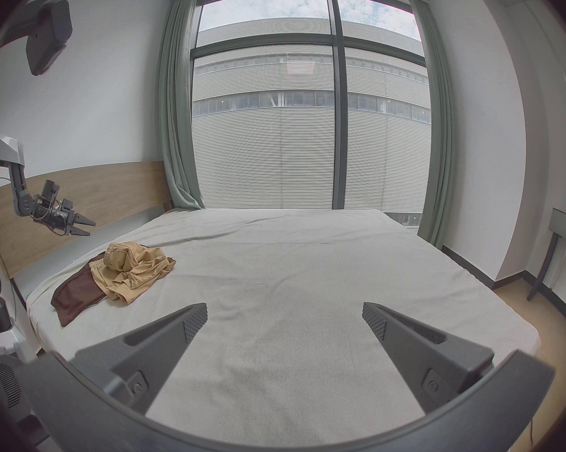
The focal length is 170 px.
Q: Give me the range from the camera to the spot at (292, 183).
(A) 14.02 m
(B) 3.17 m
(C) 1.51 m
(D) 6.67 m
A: (C) 1.51 m
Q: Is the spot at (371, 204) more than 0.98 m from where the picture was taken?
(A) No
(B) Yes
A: (B) Yes
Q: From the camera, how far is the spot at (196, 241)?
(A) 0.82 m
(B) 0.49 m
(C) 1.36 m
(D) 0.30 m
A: (A) 0.82 m
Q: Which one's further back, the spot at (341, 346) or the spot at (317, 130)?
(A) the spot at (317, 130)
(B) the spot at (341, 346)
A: (A) the spot at (317, 130)
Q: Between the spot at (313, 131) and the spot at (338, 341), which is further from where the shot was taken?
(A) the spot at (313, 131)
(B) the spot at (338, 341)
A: (A) the spot at (313, 131)
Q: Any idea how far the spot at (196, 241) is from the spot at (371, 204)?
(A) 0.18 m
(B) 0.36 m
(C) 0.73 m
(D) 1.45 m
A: (D) 1.45 m
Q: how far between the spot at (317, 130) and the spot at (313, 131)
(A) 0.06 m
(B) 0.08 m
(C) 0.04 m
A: (C) 0.04 m
